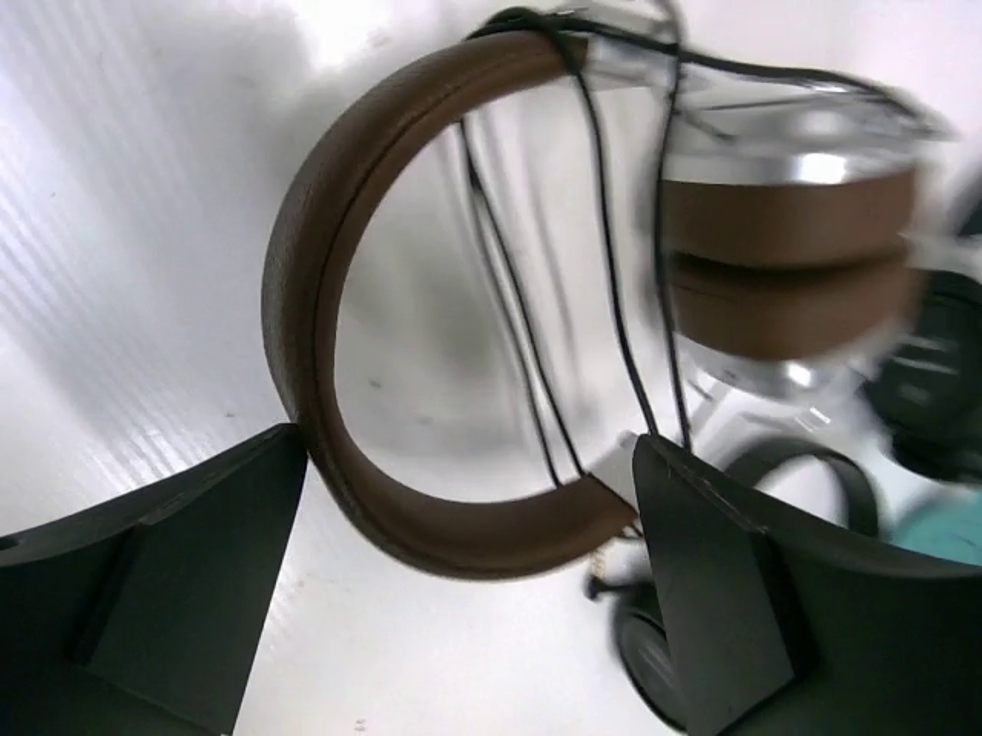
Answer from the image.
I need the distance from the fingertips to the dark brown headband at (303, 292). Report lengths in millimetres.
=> 53
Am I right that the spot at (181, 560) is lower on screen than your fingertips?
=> yes
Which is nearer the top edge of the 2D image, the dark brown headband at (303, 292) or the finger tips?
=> the dark brown headband at (303, 292)
